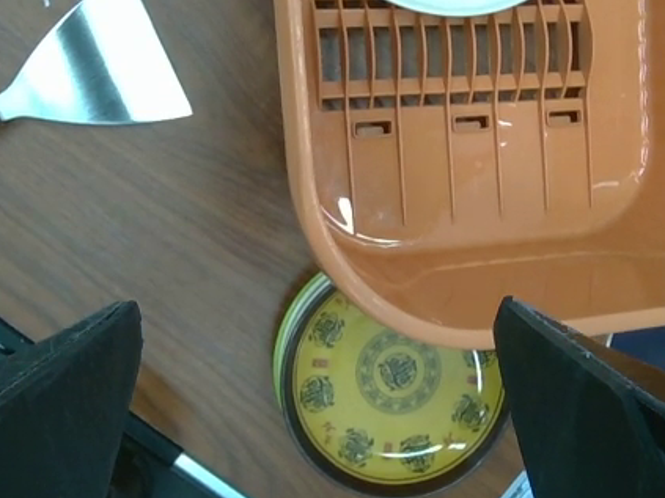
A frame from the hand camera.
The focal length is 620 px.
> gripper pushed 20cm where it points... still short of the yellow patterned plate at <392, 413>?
Nope.
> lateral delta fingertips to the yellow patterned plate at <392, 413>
Right by 4.6cm.
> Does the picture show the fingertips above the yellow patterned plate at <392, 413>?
Yep.
